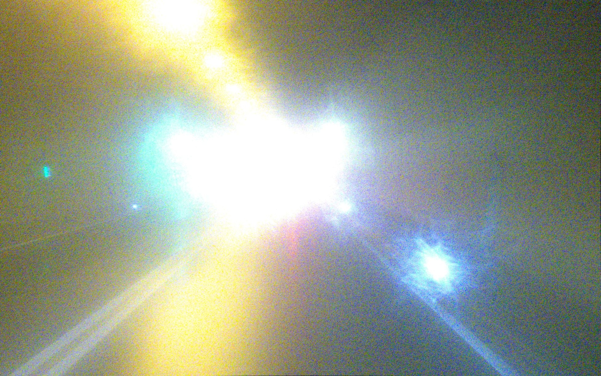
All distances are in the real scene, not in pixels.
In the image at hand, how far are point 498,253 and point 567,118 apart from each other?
16.5 feet

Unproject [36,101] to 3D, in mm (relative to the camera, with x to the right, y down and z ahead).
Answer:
(-6970, -2184, 28570)

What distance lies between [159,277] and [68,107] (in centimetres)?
1782

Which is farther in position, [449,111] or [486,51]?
[449,111]

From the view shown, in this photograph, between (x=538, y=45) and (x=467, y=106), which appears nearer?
(x=538, y=45)

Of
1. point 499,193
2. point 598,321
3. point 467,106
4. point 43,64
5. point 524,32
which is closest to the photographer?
point 598,321

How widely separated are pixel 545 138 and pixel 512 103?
8.22ft

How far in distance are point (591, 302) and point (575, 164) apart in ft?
6.19

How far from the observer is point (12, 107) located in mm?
26452

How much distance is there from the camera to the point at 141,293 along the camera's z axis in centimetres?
1368

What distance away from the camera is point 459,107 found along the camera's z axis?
2185 centimetres

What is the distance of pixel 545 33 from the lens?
1378cm

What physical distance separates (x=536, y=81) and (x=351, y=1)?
7.59m

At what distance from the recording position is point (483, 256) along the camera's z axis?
721 inches

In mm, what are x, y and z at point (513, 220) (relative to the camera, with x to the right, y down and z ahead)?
(3569, 590, 17835)

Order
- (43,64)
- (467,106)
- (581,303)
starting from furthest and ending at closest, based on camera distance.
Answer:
(43,64) → (467,106) → (581,303)

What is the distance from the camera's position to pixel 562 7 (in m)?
12.5

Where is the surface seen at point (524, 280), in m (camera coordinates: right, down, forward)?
(3.01, 1.27, 14.28)

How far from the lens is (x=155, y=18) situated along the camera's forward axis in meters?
24.1

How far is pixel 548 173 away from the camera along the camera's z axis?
14311 millimetres

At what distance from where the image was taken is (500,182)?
58.8ft

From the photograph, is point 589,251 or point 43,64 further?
point 43,64

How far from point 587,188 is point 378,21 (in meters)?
12.2
